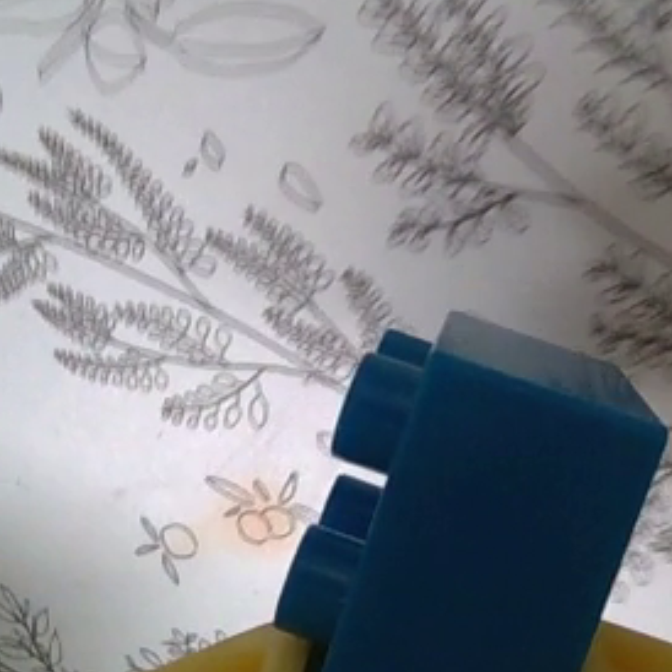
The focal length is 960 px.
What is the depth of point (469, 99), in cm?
12.2
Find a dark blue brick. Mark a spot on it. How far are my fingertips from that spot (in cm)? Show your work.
Where the fingertips would meet: pixel (433, 663), depth ≈ 9.3 cm
Dark blue brick: pixel (481, 548), depth ≈ 7.5 cm
Forward = object depth − fingertip depth = 7.5 − 9.3 = -1.8 cm
Right of the fingertips ≈ 0.4 cm
Down from the fingertips ≈ -1.6 cm
Total distance = √(forward² + right² + down²) = √((-1.8)² + 0.4² + (-1.6)²) = 2.4 cm
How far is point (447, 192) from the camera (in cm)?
12.5
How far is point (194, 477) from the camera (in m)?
0.142
